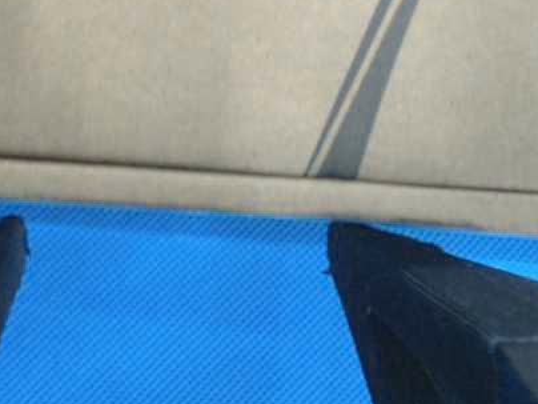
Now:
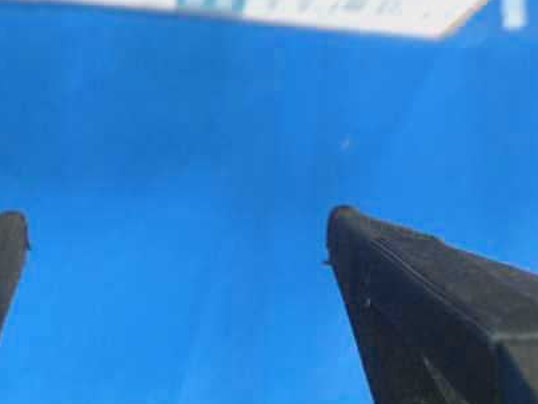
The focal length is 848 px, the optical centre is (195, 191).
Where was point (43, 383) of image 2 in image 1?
out of view
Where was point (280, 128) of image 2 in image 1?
[294, 387]
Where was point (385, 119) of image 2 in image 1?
hidden
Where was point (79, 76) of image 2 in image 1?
out of view
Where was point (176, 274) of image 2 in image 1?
out of view
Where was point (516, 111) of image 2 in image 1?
out of view
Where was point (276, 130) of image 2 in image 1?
[288, 389]
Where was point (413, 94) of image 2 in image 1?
hidden
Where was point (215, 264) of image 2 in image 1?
out of view
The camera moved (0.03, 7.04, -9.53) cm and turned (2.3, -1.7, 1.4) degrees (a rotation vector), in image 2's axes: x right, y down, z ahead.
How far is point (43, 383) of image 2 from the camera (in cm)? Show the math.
Match in image 1: out of view, so can't triangulate
Estimated depth ≈ 26.7 cm
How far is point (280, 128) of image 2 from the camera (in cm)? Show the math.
Match in image 1: (294, 387)
Lens distortion: small
With the camera's turn undone = (294, 387) rotated by (-2.3, 1.7, -1.4) degrees = (326, 421)
Shift in y = 421 − 128 = 293 px
Pixels from centre = 421 − 191 = 230 px
Depth = (focal length × move down − pixels from centre × move ahead) / shift = (848 × 7.04 − 230 × (-9.53)) / 293 = (5969.92 − (-2191.9)) / 293 = 8161.82 / 293 = 27.9 cm
